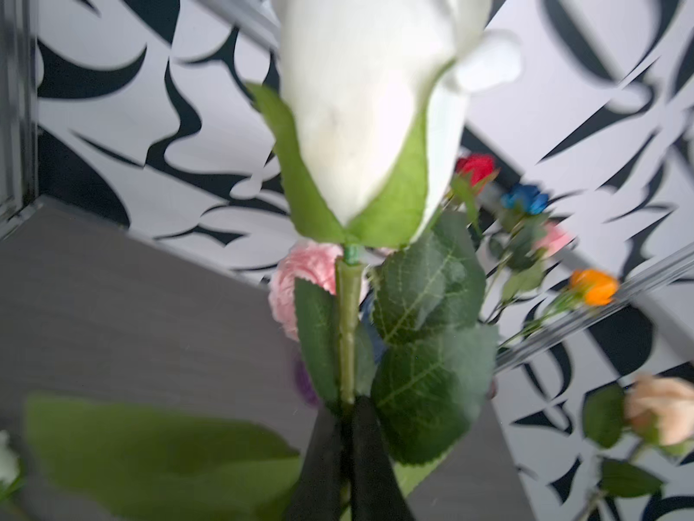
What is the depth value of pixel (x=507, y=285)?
Roughly 0.516m.
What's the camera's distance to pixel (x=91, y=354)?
Roughly 0.389m.
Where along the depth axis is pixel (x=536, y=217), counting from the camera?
Roughly 0.467m.
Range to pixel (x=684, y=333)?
Roughly 0.638m.
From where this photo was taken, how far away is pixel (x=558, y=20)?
Roughly 0.372m.
